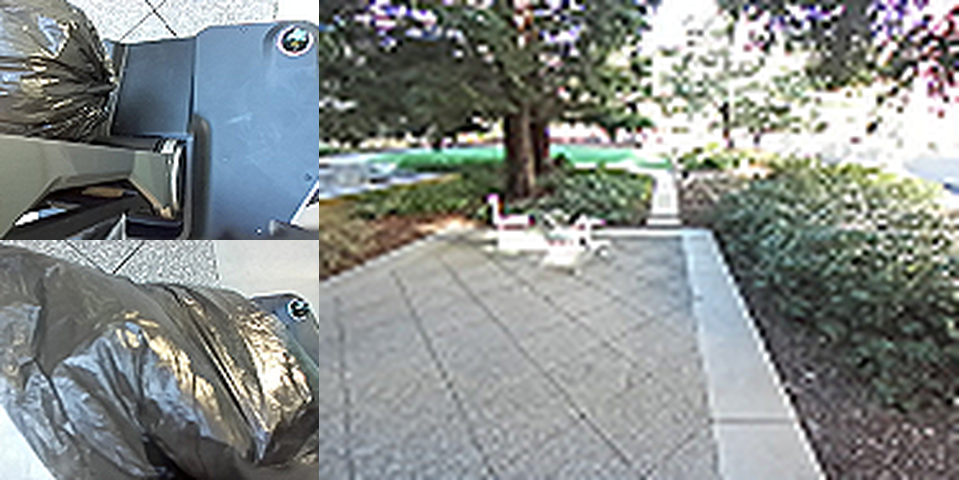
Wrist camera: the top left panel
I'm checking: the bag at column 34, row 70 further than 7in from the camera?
yes
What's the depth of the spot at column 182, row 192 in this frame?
36.6cm
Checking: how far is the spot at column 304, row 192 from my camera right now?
34.8cm
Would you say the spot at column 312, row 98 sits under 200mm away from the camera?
no
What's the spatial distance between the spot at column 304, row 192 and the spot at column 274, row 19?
53.2cm
